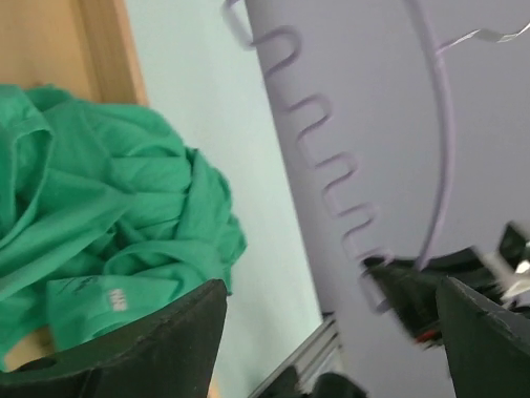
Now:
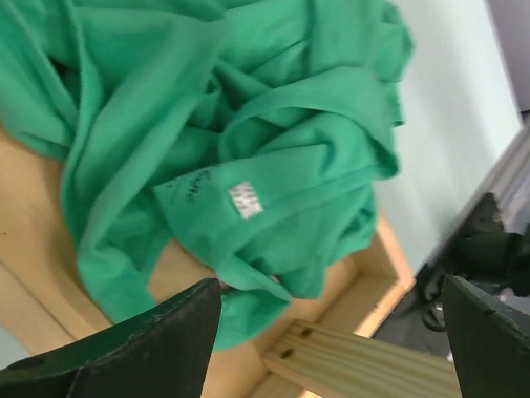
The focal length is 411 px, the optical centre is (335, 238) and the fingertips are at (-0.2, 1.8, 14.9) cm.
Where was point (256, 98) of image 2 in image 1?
[137, 243]
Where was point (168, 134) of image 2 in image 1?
[72, 250]
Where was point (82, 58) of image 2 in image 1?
[36, 194]
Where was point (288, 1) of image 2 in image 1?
[172, 196]
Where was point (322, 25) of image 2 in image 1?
[190, 214]
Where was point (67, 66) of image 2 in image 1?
[18, 195]
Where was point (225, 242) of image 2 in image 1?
[96, 321]
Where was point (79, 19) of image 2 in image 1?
[46, 174]
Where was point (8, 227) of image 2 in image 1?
out of view
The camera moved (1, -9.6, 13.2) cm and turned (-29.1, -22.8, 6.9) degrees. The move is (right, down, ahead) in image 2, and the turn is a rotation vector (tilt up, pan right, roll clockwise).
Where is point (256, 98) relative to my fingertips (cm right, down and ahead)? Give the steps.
Same point in image 1: (137, 243)
Lens distortion: small
Corrected for the turn = (137, 243) rotated by (29.1, 22.8, -6.9) degrees = (294, 41)
Parallax in y = 41 - 98 = -57 px
Pixels from centre = 41 - 238 = -197 px
Depth = (focal length * move down - pixels from centre * move ahead) / parallax = (411 * (-9.6) - (-197) * 13.2) / (-57) = (-3945.6 - (-2600.4)) / (-57) = -1345.2 / (-57) = 23.6 cm
Right of the camera = (x - centre x) * depth / focal length = (256 - 335) * 23.6 / 411 = -4.5 cm
Down from the camera = (y - centre y) * depth / focal length = (98 - 238) * 23.6 / 411 = -8.0 cm
Offset = (right, down, depth) - fingertips = (-4.5, -8.0, 23.6) - (-0.2, 1.8, 14.9) = (-4.3, -9.8, 8.7) cm
Between the fingers? no
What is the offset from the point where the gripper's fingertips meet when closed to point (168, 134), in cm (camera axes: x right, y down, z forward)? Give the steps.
Same point in image 1: (72, 250)
Lens distortion: small
Corrected for the turn = (72, 250) rotated by (29.1, 22.8, -6.9) degrees = (243, 61)
Parallax in x = 243 - 168 = 75 px
Pixels from centre = 243 - 335 = -92 px
Depth = (focal length * move right - pixels from centre * move ahead) / parallax = (411 * 1 - (-92) * 13.2) / 75 = (411 - (-1214.4)) / 75 = 1625.4 / 75 = 21.7 cm
Right of the camera = (x - centre x) * depth / focal length = (168 - 335) * 21.7 / 411 = -8.8 cm
Down from the camera = (y - centre y) * depth / focal length = (134 - 238) * 21.7 / 411 = -5.5 cm
Offset = (right, down, depth) - fingertips = (-8.8, -5.5, 21.7) - (-0.2, 1.8, 14.9) = (-8.6, -7.3, 6.8) cm
Between the fingers? no
